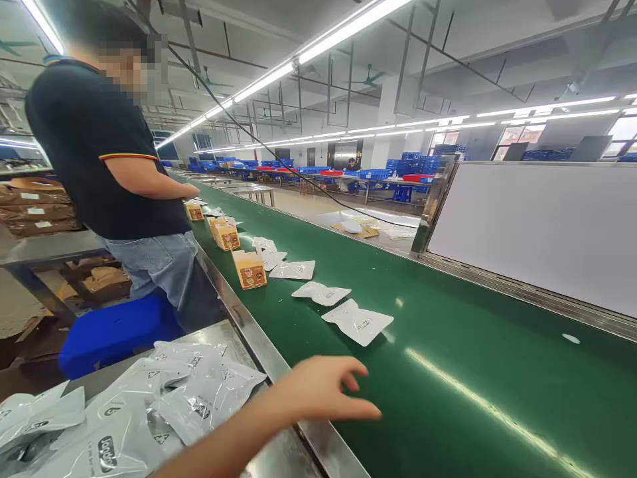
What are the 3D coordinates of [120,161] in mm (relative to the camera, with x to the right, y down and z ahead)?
(-514, -265, 544)

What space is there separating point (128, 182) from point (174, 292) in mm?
597

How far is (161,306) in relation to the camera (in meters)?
0.923

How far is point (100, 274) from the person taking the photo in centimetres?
175.5

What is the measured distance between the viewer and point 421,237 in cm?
81.9

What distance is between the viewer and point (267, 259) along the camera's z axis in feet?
2.569

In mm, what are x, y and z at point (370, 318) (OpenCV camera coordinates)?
(116, 240, 469)

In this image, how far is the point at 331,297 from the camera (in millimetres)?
545

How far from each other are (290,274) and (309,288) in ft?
0.395

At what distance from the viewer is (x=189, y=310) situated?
0.913 metres

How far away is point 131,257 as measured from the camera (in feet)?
2.510

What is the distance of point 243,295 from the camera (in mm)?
605

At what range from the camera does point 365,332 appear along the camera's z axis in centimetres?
43.5

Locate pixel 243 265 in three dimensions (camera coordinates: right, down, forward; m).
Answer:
(-0.209, 0.098, 0.585)
